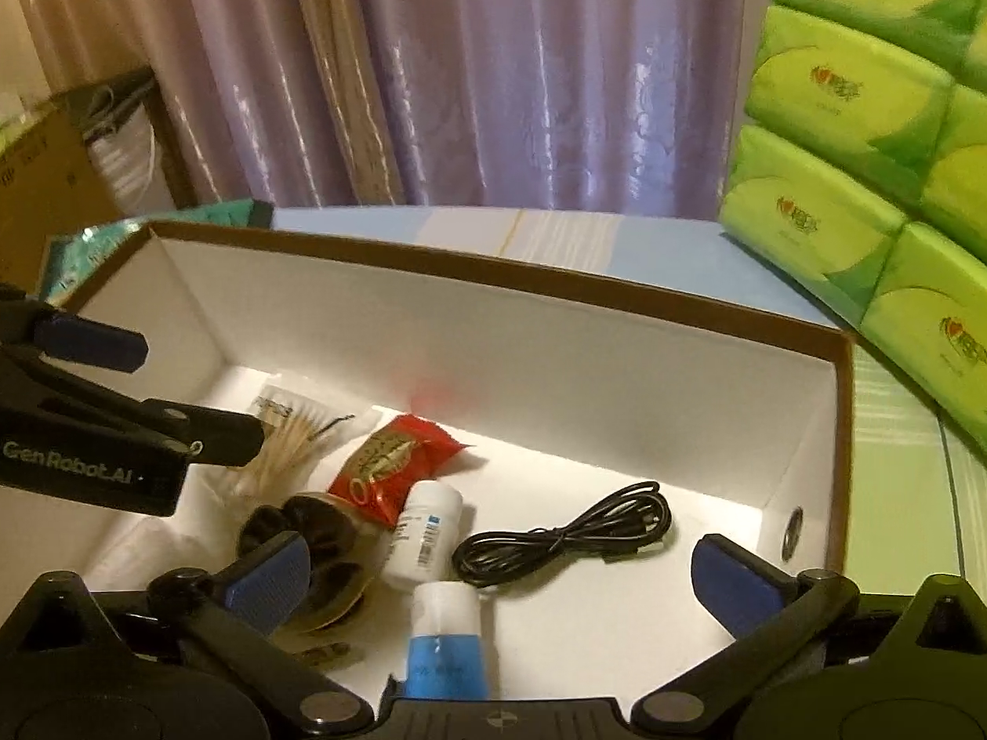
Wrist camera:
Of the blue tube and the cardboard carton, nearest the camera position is the blue tube.
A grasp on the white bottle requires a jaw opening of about 2.7 cm.
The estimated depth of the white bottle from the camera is 24.2 cm.
